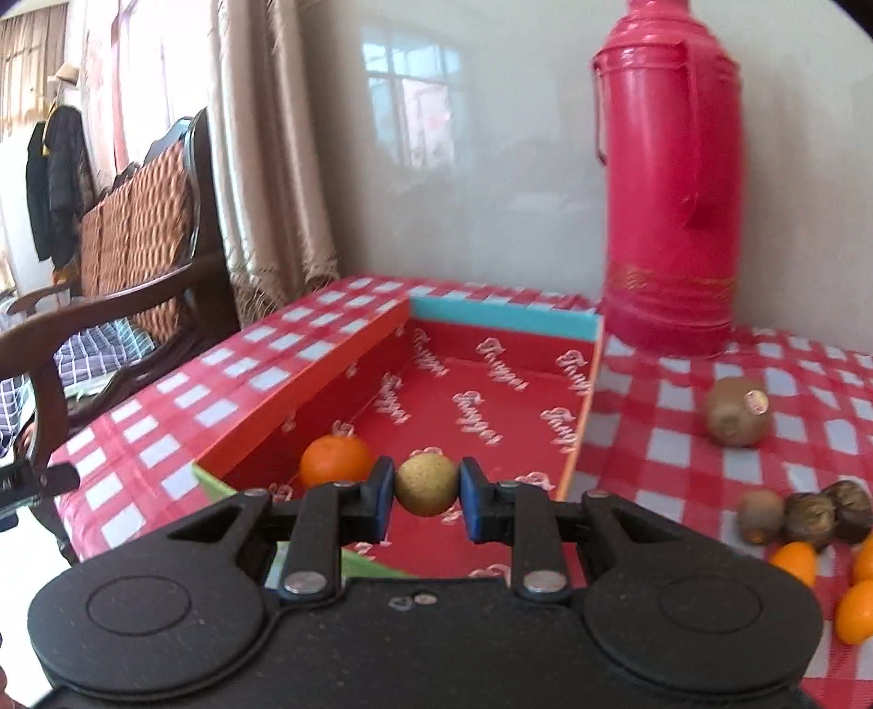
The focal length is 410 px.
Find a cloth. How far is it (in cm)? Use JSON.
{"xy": [677, 469], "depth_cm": 21.4}
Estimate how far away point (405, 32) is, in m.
0.443
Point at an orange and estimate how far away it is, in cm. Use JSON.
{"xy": [336, 460], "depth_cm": 20.7}
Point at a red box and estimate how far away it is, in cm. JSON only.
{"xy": [491, 404], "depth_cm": 29.5}
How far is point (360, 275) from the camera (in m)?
0.631
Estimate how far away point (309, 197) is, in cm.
60.2
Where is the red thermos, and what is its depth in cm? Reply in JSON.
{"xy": [669, 180], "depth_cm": 26.0}
